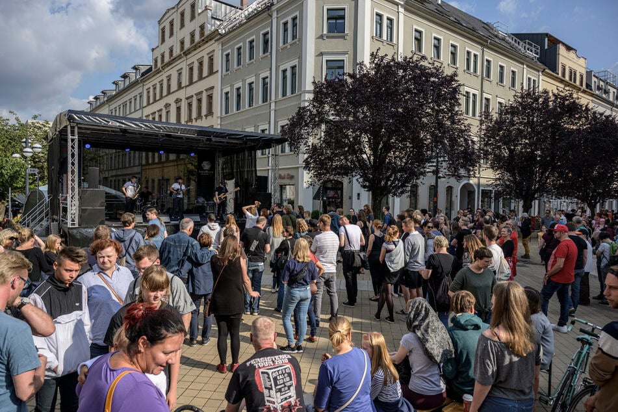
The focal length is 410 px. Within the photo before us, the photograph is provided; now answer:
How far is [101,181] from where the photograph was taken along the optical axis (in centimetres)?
2147

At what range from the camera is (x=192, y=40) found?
38.2 metres

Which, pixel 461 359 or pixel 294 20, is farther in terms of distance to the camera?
pixel 294 20

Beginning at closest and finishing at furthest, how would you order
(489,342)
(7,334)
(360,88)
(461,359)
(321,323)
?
(7,334) < (489,342) < (461,359) < (321,323) < (360,88)

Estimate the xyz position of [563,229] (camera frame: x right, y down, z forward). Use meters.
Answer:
(4.29, 0.40, 6.87)

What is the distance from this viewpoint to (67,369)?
303cm

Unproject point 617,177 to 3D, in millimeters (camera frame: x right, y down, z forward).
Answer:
(21685, -2036, 28719)

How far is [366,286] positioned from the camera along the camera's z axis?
10.5m

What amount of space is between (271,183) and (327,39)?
11.9m

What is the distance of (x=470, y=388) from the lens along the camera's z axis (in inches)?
145

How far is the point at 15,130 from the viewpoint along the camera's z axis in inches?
1218

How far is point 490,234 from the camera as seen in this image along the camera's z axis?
20.9 feet

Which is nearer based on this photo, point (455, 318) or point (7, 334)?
point (7, 334)

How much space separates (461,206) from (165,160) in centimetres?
2408

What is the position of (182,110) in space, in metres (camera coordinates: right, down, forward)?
(-12.09, -9.08, 38.91)

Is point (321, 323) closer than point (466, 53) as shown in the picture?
Yes

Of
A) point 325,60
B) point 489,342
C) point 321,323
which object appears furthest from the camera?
point 325,60

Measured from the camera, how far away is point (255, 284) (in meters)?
8.02

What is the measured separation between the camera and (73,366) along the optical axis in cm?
307

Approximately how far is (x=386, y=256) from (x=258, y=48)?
26055 millimetres

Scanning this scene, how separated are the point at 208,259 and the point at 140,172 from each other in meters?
19.0

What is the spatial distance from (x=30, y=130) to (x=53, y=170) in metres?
22.5

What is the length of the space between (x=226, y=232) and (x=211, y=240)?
5.20ft
